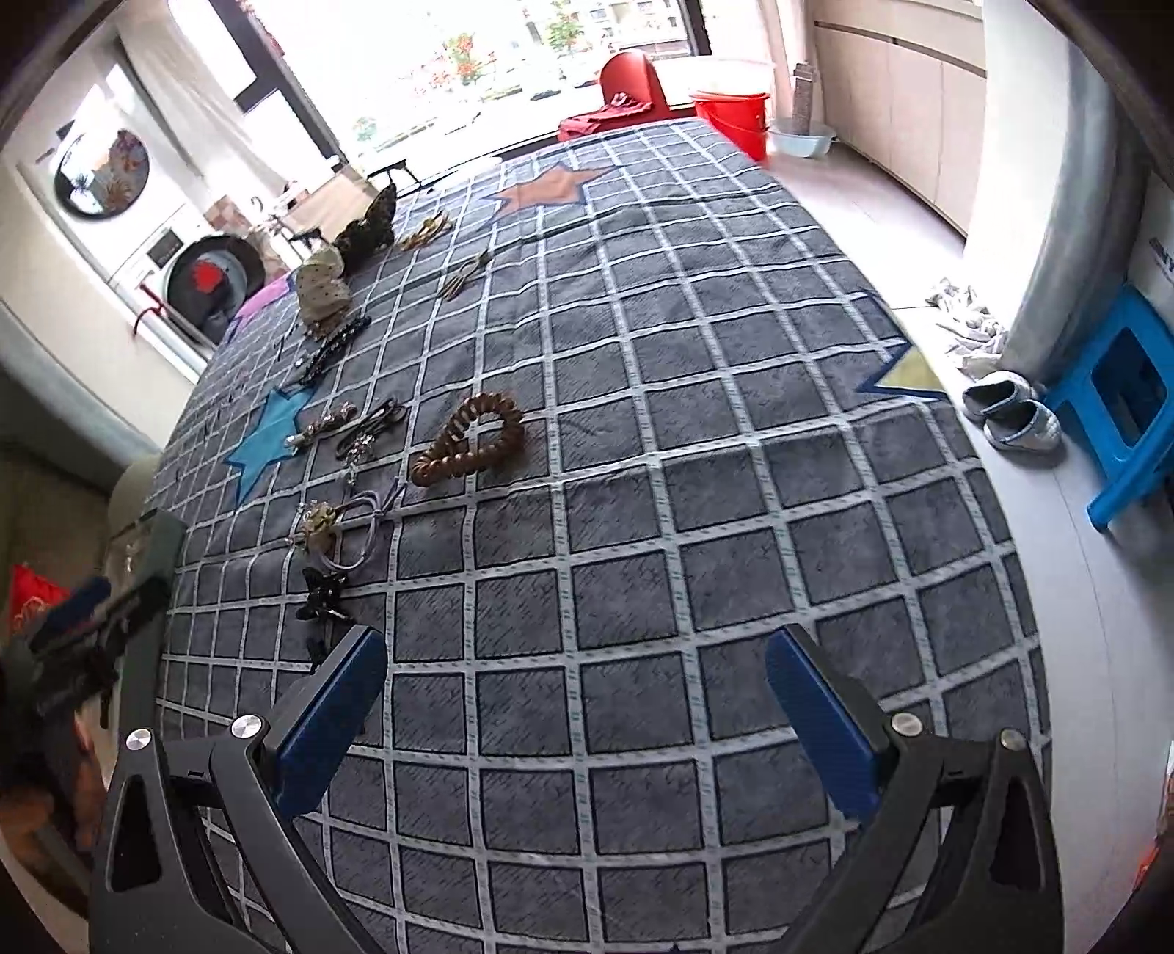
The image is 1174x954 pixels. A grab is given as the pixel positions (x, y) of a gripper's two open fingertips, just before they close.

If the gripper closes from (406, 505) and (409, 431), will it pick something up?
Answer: No

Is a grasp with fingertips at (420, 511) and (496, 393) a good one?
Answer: Yes

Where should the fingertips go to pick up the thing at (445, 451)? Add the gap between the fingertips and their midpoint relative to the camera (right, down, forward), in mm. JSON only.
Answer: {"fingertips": [[469, 506], [470, 393]], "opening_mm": 70, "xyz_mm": [-52, -28, 218]}

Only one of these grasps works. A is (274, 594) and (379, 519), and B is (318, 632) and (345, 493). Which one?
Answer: B

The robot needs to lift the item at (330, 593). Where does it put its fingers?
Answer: [[318, 638], [349, 486]]

